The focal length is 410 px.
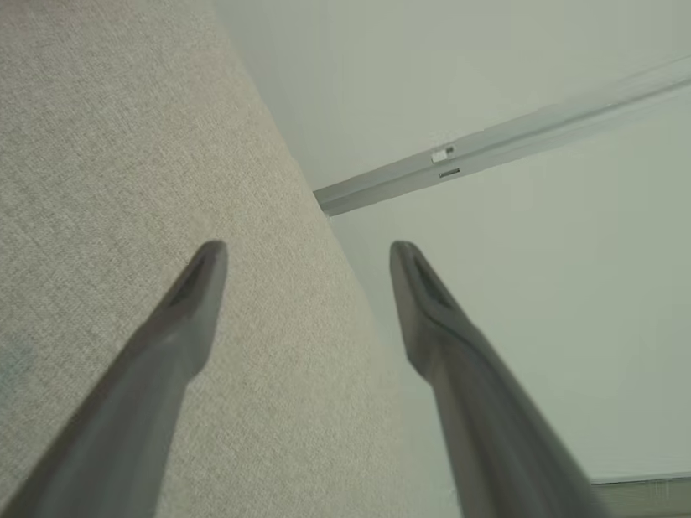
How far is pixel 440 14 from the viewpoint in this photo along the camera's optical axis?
54.2 cm

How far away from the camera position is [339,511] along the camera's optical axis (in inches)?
11.46

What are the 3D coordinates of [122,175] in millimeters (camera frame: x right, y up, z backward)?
(-104, 39, -181)

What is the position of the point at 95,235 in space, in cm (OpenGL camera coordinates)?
(-10.5, 0.9, -16.2)

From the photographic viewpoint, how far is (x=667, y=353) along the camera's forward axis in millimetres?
839

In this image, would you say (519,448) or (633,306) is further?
(633,306)

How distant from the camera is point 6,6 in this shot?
143mm

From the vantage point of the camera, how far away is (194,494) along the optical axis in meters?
0.184

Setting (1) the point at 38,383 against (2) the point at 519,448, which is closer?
(2) the point at 519,448

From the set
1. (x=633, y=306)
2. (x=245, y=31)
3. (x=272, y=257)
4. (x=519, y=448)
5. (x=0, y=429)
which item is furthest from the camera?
(x=633, y=306)

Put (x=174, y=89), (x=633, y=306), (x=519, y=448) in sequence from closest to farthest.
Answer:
(x=519, y=448) < (x=174, y=89) < (x=633, y=306)

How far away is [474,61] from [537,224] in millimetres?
302

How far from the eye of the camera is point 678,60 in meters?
0.542

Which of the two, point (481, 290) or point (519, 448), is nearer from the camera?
point (519, 448)

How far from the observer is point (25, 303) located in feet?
0.433

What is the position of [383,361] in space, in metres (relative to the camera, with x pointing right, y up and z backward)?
(0.040, -0.110, -0.460)

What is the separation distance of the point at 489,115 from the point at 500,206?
0.168 m

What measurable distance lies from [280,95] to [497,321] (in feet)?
1.986

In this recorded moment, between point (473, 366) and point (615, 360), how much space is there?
3.127ft

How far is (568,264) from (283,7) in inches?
25.06

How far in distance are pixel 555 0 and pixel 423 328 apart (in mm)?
595

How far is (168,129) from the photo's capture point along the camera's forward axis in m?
0.219

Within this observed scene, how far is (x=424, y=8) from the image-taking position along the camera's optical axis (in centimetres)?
54.0
